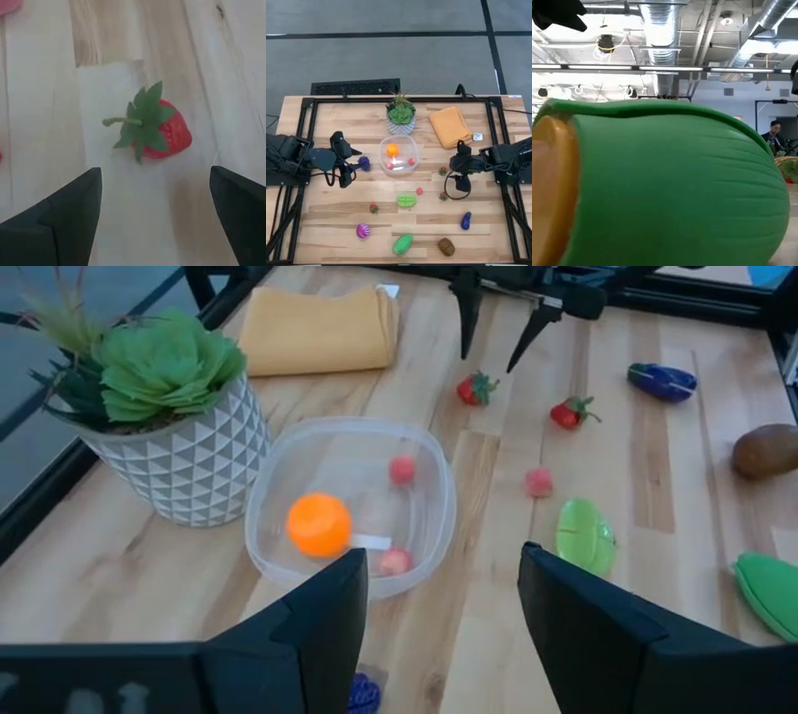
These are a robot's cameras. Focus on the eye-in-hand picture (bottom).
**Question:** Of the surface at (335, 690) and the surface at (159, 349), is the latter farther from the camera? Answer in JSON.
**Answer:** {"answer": true}

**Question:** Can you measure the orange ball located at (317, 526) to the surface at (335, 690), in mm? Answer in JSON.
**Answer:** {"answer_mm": 257}

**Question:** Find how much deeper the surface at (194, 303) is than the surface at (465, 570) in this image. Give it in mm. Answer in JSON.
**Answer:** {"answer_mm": 244}

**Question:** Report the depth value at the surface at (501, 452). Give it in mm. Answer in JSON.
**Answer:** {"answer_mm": 431}

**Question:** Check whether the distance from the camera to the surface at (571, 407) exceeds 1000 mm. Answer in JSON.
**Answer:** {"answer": false}

